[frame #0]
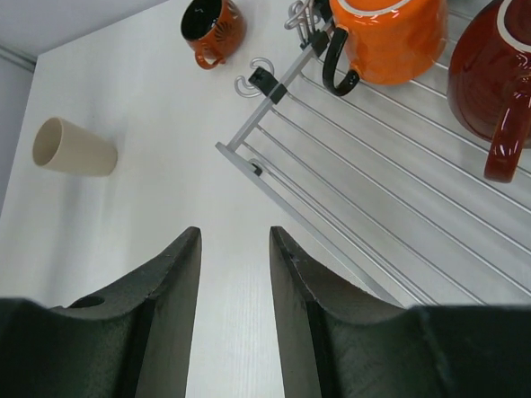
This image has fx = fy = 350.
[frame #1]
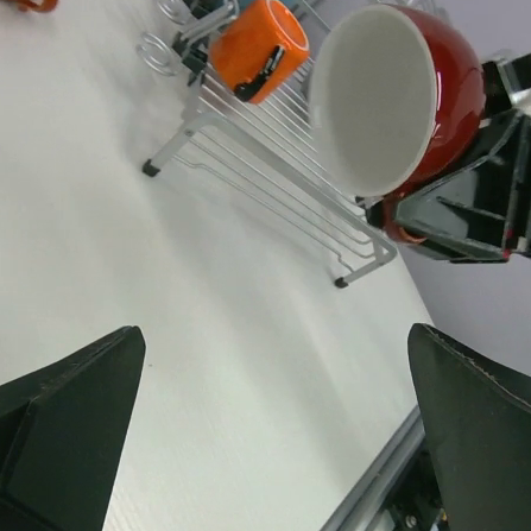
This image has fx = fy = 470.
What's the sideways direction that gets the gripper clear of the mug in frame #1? left
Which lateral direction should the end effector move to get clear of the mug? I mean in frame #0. left
